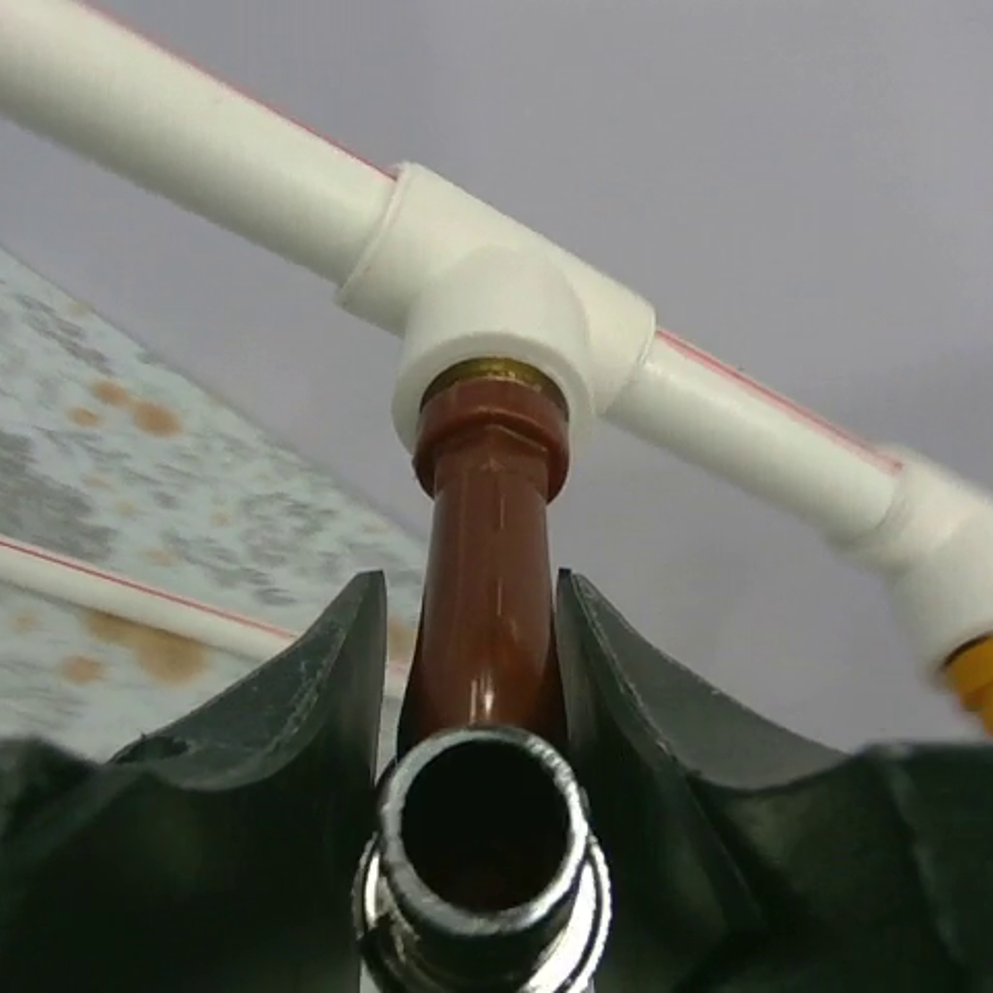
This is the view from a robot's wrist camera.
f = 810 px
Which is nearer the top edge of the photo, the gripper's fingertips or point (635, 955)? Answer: the gripper's fingertips
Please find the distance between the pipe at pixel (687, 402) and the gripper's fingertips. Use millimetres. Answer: 73
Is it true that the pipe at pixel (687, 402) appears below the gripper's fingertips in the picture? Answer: no
